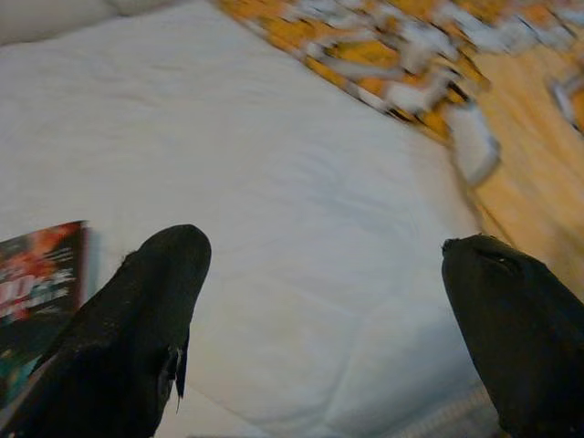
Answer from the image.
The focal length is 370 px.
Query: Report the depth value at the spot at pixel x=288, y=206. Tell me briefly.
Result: Roughly 390 millimeters from the viewpoint.
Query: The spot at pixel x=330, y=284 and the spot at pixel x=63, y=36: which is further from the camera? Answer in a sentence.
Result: The spot at pixel x=63, y=36 lies farther out.
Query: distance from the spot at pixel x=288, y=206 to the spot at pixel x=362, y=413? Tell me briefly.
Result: Best guess: 203 millimeters.
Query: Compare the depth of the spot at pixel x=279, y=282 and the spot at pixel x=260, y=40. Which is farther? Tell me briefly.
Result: the spot at pixel x=260, y=40
